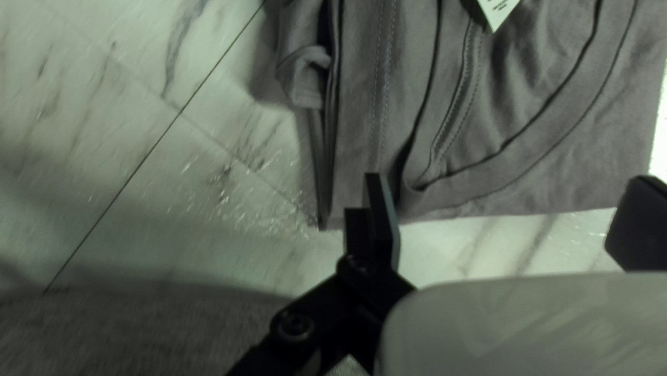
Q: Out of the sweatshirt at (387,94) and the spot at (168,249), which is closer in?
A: The sweatshirt at (387,94)
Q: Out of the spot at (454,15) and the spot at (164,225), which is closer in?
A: The spot at (454,15)
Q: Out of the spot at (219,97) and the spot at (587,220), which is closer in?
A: The spot at (219,97)
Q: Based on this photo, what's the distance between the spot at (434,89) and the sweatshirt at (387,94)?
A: Approximately 2.7 centimetres
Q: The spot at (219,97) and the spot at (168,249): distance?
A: Approximately 10.0 centimetres
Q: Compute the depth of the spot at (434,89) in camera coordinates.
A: Approximately 21.8 centimetres
